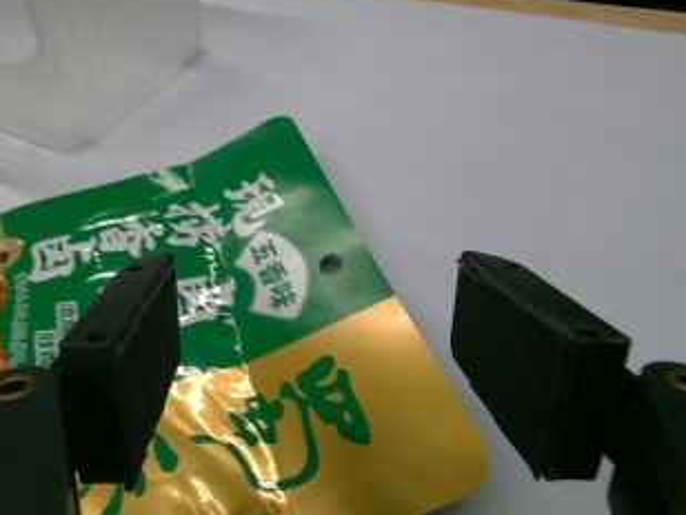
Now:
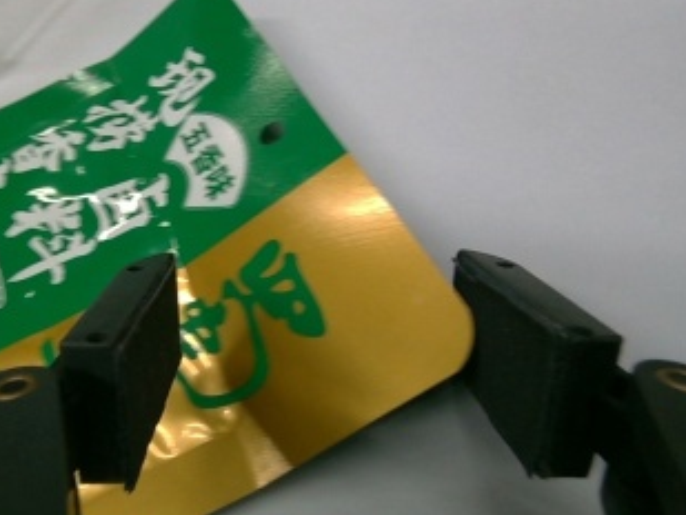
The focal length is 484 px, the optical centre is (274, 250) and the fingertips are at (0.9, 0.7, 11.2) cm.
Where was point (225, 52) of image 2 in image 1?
[293, 184]
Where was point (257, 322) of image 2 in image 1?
[311, 423]
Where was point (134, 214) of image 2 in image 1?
[202, 307]
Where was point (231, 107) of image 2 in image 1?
[297, 233]
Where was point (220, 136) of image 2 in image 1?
[286, 256]
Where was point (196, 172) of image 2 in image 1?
[263, 282]
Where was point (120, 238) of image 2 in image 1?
[191, 327]
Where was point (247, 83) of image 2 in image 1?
[311, 215]
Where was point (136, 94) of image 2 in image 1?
[211, 201]
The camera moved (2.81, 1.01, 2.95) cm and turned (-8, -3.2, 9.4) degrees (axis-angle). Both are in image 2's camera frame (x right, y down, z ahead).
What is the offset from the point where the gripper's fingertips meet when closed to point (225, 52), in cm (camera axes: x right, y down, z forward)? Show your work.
In image 1: (293, 184)
Lens distortion: small
Corrected for the turn = (293, 184) rotated by (8, 3.2, -9.4) degrees = (304, 109)
Parallax in x = 304 − 225 = 79 px
Pixels from centre = 304 − 274 = 30 px
Depth = (focal length × move right − pixels from centre × move ahead) ÷ parallax = (484 × 2.81 − 30 × 2.95) ÷ 79 = (1360.04 − 88.5) ÷ 79 = 1271.54 ÷ 79 = 16.1 cm
Right of the camera = (x − centre x) × depth ÷ focal length = (225 − 274) × 16.1 ÷ 484 = -1.6 cm
Down from the camera = (y − centre y) × depth ÷ focal length = (52 − 250) × 16.1 ÷ 484 = -6.6 cm
From the fingertips = (right, down, depth) − fingertips = (-1.6, -6.6, 16.1) − (0.9, 0.7, 11.2) = (-2.5, -7.3, 4.9) cm
If I closed now, would that point be between the fingertips? no
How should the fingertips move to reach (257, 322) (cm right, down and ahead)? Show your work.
In image 1: (311, 423)
Lens distortion: small
Corrected for the turn = (311, 423) rotated by (8, 3.2, -9.4) degrees = (358, 341)
Parallax in x = 358 − 257 = 101 px
Pixels from centre = 358 − 274 = 84 px
Depth = (focal length × move right − pixels from centre × move ahead) ÷ parallax = (484 × 2.81 − 84 × 2.95) ÷ 101 = (1360.04 − 247.8) ÷ 101 = 1112.24 ÷ 101 = 11.0 cm
Right of the camera = (x − centre x) × depth ÷ focal length = (257 − 274) × 11.0 ÷ 484 = -0.4 cm
Down from the camera = (y − centre y) × depth ÷ focal length = (322 − 250) × 11.0 ÷ 484 = 1.6 cm
From the fingertips = (right, down, depth) − fingertips = (-0.4, 1.6, 11.0) − (0.9, 0.7, 11.2) = (-1.3, 0.9, -0.2) cm
If I closed now, would that point be between the fingertips? yes
